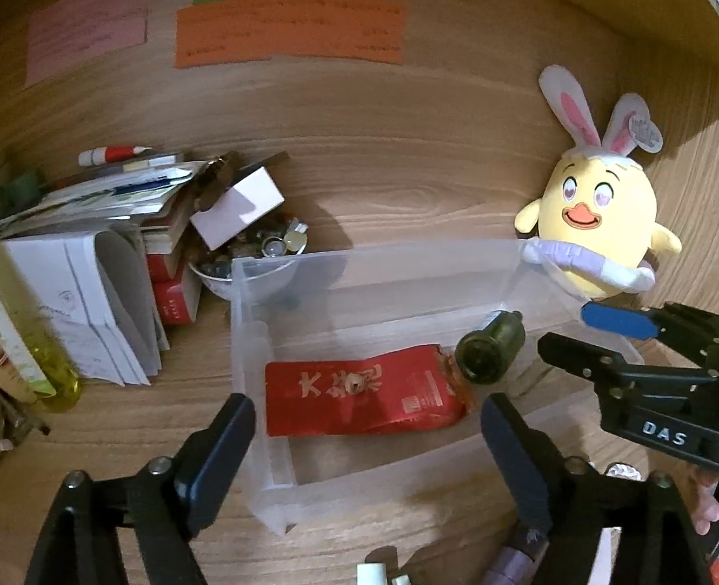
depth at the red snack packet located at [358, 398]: 20.4 cm
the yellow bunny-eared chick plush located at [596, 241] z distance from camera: 28.0 cm
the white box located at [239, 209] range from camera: 24.4 cm
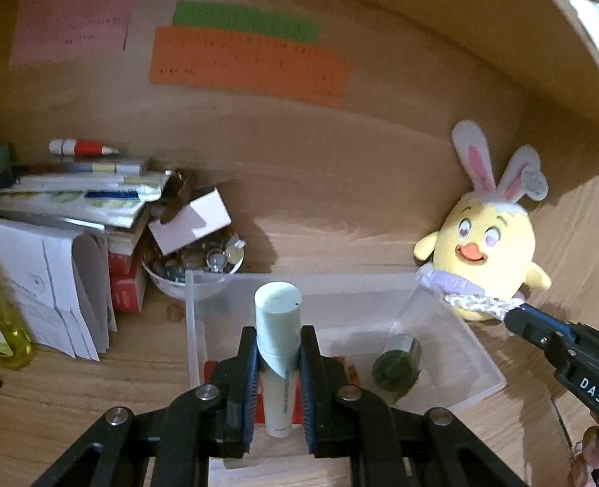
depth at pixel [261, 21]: 23.3 cm
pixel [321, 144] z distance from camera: 32.9 cm
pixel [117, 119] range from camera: 24.7 cm
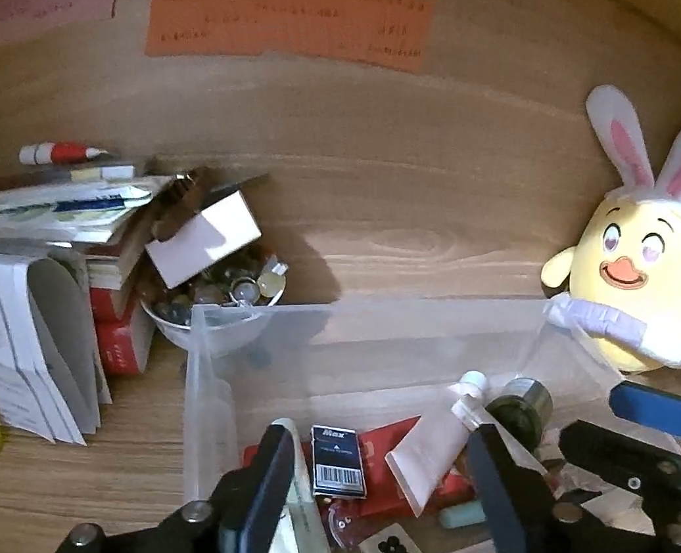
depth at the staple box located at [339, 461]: 20.2 cm
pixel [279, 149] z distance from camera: 30.4 cm
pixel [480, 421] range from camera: 20.8 cm
